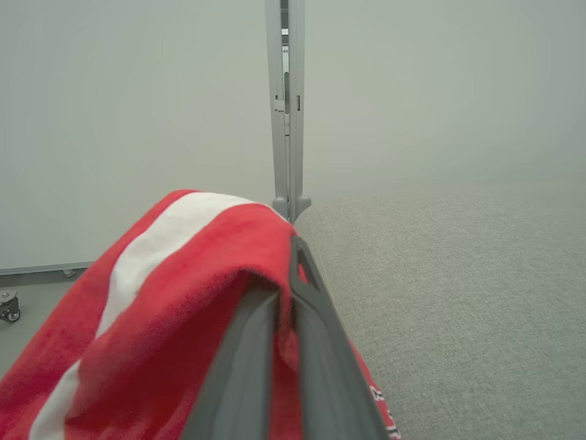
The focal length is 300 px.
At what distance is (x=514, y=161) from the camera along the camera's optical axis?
0.89m

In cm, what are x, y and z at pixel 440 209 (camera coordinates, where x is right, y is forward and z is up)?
(22.8, 47.7, 1.5)

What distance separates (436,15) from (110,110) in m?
0.78

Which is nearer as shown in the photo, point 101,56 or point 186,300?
point 186,300

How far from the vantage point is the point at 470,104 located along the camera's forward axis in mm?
791

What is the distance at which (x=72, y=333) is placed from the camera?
11.9cm

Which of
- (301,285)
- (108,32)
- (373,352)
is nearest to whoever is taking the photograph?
(301,285)

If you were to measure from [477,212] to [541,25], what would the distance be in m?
0.61

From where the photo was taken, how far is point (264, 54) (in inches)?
26.65

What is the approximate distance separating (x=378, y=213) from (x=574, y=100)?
0.78m

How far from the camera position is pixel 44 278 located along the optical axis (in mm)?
899

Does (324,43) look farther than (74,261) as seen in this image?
No

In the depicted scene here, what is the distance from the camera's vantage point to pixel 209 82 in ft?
2.24

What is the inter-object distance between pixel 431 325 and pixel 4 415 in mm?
310

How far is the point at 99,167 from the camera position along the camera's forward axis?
72.7 cm

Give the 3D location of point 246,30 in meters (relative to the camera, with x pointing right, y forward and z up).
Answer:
(-0.102, 0.648, 0.418)

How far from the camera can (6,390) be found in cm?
11.8

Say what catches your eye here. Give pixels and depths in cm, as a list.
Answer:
- seat (494, 287): 32.3 cm
